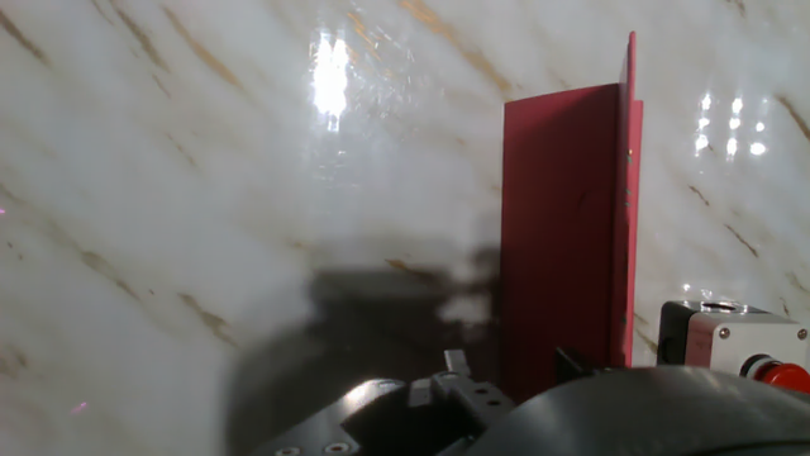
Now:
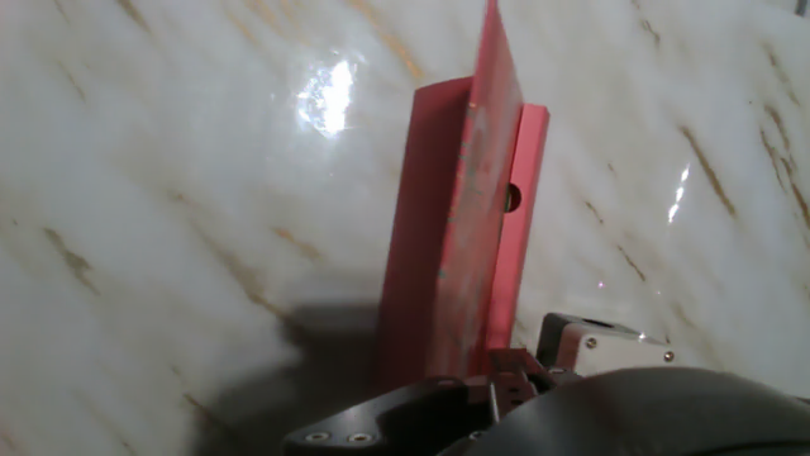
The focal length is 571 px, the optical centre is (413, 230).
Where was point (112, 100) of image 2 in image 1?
[220, 162]
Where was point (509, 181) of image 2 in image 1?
[620, 180]
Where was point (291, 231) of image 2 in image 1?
[404, 260]
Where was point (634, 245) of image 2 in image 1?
[743, 221]
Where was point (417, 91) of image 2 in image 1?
[508, 104]
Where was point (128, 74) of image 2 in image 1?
[231, 134]
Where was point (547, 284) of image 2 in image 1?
[660, 274]
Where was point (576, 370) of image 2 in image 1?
[712, 361]
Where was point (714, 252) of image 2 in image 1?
out of view
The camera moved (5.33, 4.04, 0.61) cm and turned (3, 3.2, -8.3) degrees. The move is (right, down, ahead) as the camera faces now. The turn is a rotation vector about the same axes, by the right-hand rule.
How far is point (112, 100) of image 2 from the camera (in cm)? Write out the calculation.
Same point in image 1: (220, 162)
Lens distortion: small
Without the rotation = (220, 162) rotated by (-3, -3.2, 8.3) degrees = (195, 161)
Disparity in x = 195 - 112 = 83 px
Pixels from centre = 195 - 413 = -218 px
Depth = (focal length × move right - pixels from centre × move ahead) / disparity = (571 × 5.33 - (-218) × 0.61) / 83 = (3043.43 - (-132.98)) / 83 = 3176.41 / 83 = 38.3 cm
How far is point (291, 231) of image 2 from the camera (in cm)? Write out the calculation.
Same point in image 1: (404, 260)
Lens distortion: small
Without the rotation = (404, 260) rotated by (-3, -3.2, 8.3) degrees = (366, 286)
Disparity in x = 366 - 291 = 75 px
Pixels from centre = 366 - 413 = -47 px
Depth = (focal length × move right - pixels from centre × move ahead) / disparity = (571 × 5.33 - (-47) × 0.61) / 75 = (3043.43 - (-28.67)) / 75 = 3072.1 / 75 = 41.0 cm
